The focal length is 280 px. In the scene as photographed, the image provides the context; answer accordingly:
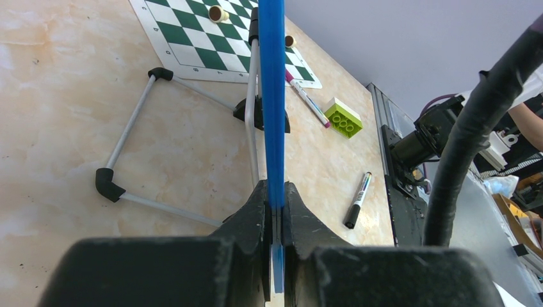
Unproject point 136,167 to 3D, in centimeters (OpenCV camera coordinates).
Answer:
(-11.0, 1.1, 21.6)

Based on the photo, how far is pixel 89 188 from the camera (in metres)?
0.188

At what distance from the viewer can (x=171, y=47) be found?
32.7cm

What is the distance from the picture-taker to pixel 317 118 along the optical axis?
45.9 centimetres

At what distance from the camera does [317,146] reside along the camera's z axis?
410 millimetres

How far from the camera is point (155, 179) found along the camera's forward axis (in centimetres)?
22.1

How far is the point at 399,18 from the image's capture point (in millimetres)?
682

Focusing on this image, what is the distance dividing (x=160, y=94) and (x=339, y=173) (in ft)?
0.853

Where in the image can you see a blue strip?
[272,96]

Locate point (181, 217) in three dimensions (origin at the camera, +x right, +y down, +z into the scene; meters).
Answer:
(-0.074, 0.051, 0.217)

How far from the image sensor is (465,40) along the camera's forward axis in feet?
2.258

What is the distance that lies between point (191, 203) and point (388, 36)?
693 millimetres

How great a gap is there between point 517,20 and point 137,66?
32.62 inches

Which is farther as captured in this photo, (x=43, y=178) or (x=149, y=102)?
(x=149, y=102)

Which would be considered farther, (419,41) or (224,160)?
(419,41)

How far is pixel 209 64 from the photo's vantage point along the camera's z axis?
355 millimetres

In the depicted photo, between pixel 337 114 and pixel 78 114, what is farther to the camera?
pixel 337 114

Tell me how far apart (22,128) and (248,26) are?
396 millimetres
